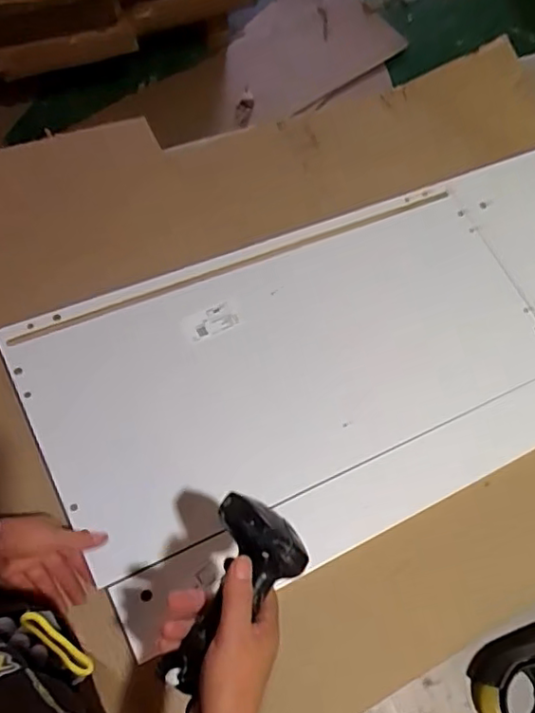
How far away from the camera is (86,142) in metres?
0.86

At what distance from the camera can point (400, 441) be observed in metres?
0.70

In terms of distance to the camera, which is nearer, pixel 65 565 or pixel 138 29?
pixel 65 565

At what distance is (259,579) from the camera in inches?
16.93

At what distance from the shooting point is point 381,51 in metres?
2.25

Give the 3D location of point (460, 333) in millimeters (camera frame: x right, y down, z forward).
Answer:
(259, -28, 786)

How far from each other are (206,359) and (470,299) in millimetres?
374

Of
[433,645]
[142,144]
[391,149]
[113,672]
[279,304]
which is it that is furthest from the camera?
[391,149]

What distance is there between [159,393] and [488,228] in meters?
0.53

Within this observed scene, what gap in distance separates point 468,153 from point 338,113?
0.752 feet

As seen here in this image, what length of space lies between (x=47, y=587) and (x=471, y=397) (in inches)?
21.32

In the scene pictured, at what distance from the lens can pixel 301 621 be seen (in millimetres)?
631

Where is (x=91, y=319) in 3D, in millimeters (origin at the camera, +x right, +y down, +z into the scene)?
(-205, -40, 711)

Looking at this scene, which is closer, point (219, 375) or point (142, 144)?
point (219, 375)

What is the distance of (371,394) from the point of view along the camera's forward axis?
0.73 meters

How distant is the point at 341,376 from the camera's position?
734 millimetres

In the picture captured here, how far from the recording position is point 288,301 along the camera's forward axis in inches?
29.60

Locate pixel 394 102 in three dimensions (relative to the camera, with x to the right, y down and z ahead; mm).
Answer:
(209, -407, 1006)

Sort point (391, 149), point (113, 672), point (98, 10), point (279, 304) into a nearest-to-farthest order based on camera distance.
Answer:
point (113, 672), point (279, 304), point (391, 149), point (98, 10)

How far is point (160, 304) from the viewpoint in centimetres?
73.1

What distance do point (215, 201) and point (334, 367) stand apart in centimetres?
38.6

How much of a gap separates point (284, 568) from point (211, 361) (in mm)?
339

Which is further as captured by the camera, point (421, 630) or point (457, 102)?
point (457, 102)
